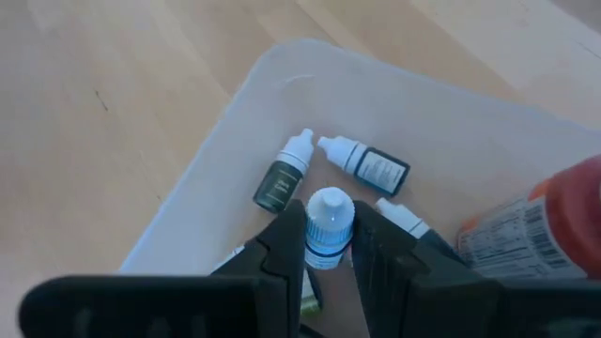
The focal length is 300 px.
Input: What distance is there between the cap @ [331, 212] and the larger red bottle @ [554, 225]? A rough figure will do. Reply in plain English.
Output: 7 centimetres
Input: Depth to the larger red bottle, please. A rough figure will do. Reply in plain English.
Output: Estimated at 9 centimetres.
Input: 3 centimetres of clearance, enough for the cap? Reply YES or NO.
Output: YES
